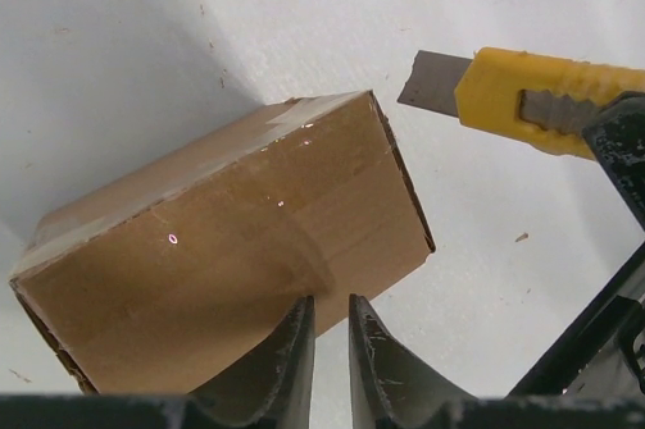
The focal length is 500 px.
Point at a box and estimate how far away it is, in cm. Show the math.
Position in the image: (151, 282)
Opposite edges: (48, 341), (403, 164)
Span in pixels = √((403 − 48)² + (341 − 164)²) = 397 px
True span ≈ 11.0 cm
Depth = focal length × true span ÷ span in pixels = 500 × 11.0 ÷ 397 = 13.9 cm
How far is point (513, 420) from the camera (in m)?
0.033
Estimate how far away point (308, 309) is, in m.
0.132
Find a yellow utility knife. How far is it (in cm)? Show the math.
Position in the image: (539, 100)
Opposite edges: (562, 153), (573, 62)
Span in pixels = √((573 − 562)² + (153 − 62)²) = 92 px
True span ≈ 2.1 cm
Depth = focal length × true span ÷ span in pixels = 500 × 2.1 ÷ 92 = 11.4 cm
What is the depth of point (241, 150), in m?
0.149
